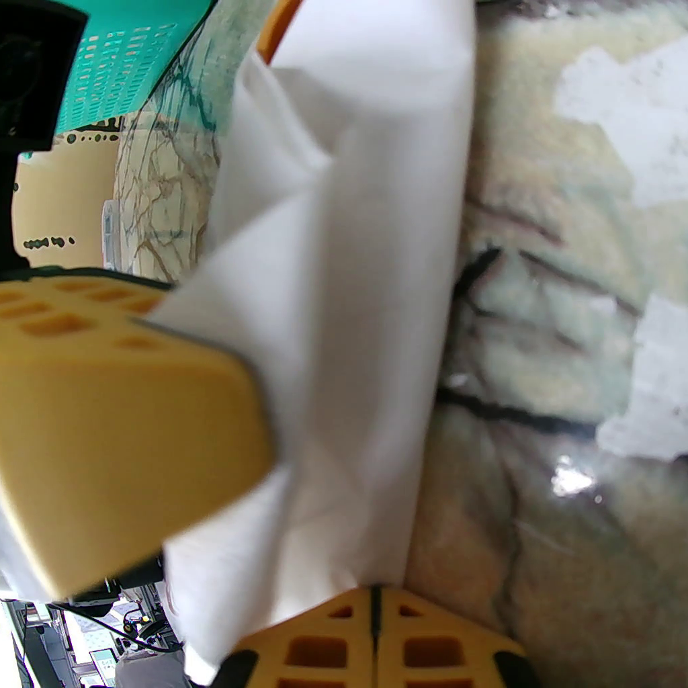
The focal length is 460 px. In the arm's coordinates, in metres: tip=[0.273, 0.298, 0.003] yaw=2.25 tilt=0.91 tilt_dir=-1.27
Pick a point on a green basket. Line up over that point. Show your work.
Green basket: pixel (130, 41)
Spot straight below the gripper: (389, 572)
Gap right in the picture ≈ -0.159 m
Gap up in the picture ≈ 0.189 m
Picture right, in the arm's axes = (cos(yaw), sin(yaw)) = (cos(2.25), sin(2.25)) = (-0.628, 0.778)
Picture up, in the arm's axes = (-sin(yaw), cos(yaw)) = (-0.778, -0.628)
Move = gap right · picture right + gap up · picture up = -0.159 · (-0.628, 0.778) + 0.189 · (-0.778, -0.628) = (-0.047, -0.242) m
Target = tip + move = (0.273, 0.298) + (-0.047, -0.242) = (0.226, 0.056) m
Distance to move = √((-0.047)² + (-0.242)²) = 0.247 m
Already lined up (within 0.02 m)? 0.247 ≥ 0.02, so no
